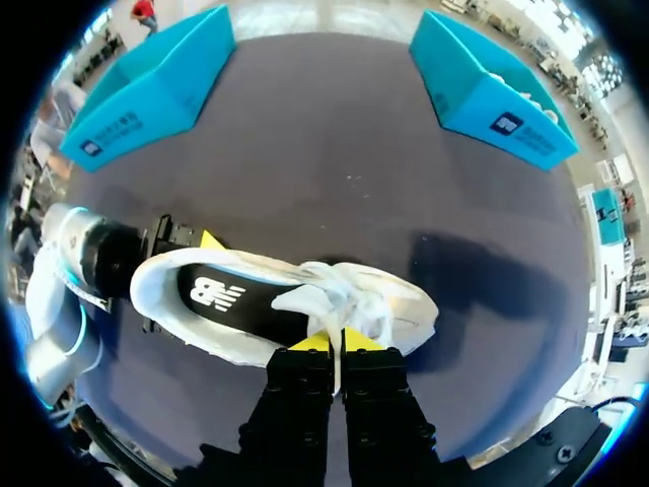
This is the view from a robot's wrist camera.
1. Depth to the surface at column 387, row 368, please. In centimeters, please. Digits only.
7.6
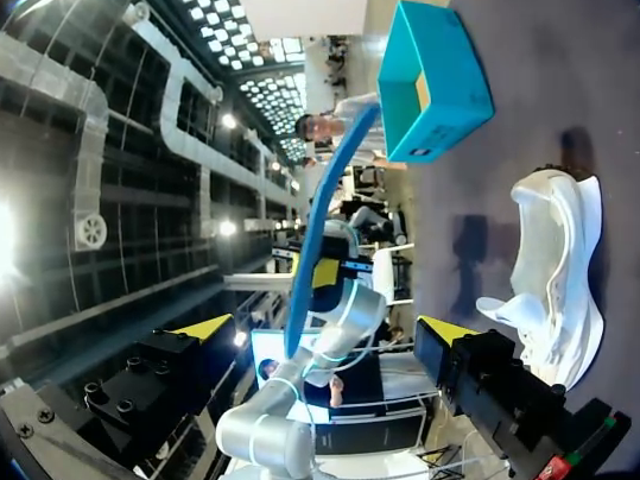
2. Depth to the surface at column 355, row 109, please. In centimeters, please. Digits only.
152.8
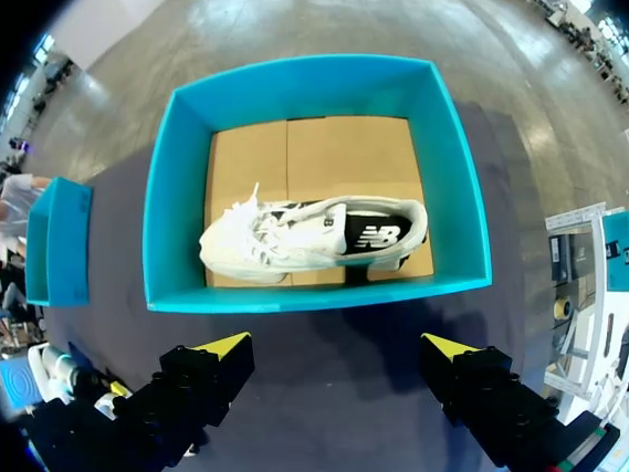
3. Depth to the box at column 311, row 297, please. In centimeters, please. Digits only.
20.7
